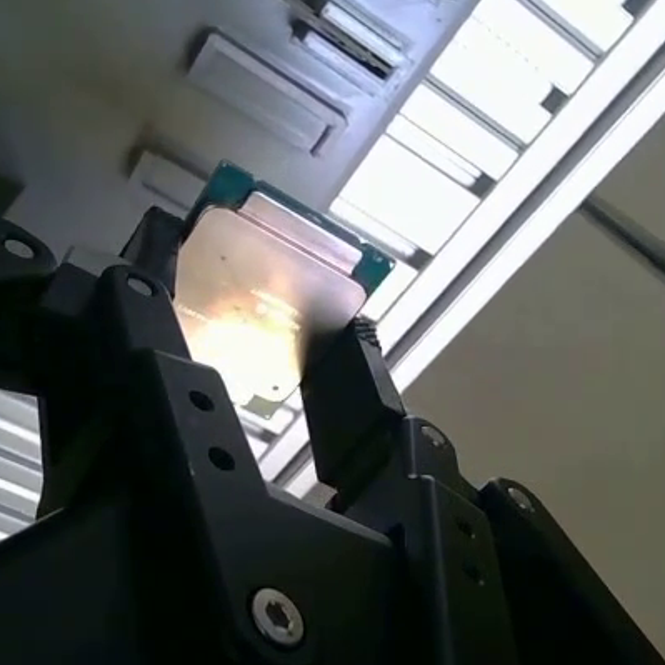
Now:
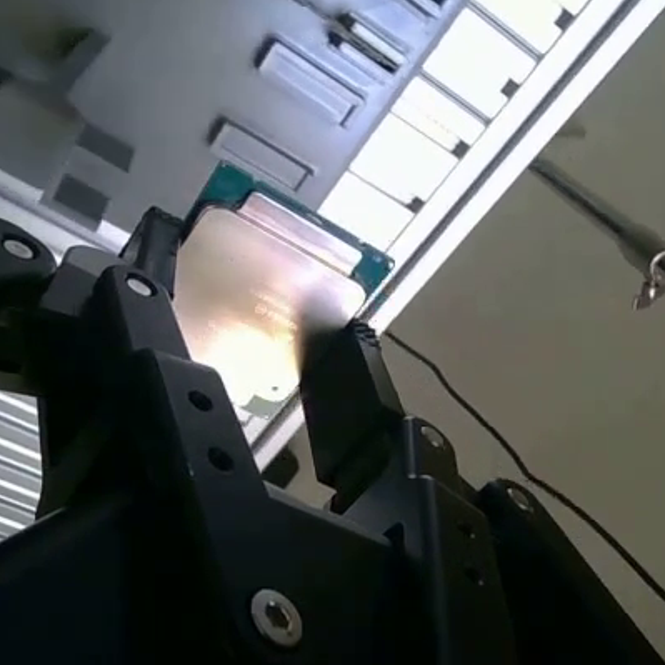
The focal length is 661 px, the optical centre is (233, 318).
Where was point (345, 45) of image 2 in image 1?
[315, 38]
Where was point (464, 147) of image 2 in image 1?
[489, 183]
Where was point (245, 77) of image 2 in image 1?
[171, 84]
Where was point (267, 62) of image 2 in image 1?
[201, 62]
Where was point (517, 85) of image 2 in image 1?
[565, 97]
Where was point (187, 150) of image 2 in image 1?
[96, 187]
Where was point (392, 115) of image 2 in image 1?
[388, 138]
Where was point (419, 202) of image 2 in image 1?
[424, 256]
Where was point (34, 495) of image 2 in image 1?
out of view
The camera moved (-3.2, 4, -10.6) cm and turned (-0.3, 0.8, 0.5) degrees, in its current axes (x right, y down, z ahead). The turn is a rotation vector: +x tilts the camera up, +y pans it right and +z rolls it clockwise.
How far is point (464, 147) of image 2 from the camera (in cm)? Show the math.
In image 1: (489, 183)
Lens distortion: small
Without the rotation = (489, 183) rotated by (0.3, -0.8, -0.5) degrees = (478, 178)
Parallax in y = 178 − 147 = 31 px
Pixels from centre = 178 − 318 = -140 px
Depth = (focal length × move down − pixels from centre × move ahead) ÷ parallax = (661 × 4 − (-140) × (-10.6)) ÷ 31 = (2644 − 1484) ÷ 31 = 1160 ÷ 31 = 37.4 cm
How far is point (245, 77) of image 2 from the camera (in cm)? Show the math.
In image 1: (171, 84)
Lens distortion: small
Without the rotation = (171, 84) rotated by (0.3, -0.8, -0.5) degrees = (159, 80)
Parallax in x = 159 − 245 = -86 px
Pixels from centre = 159 − 233 = -74 px
Depth = (focal length × move right − pixels from centre × move ahead) ÷ parallax = (661 × (-3.2) − (-74) × (-10.6)) ÷ (-86) = (-2115.2 − 784.4) ÷ (-86) = -2899.6 ÷ (-86) = 33.7 cm
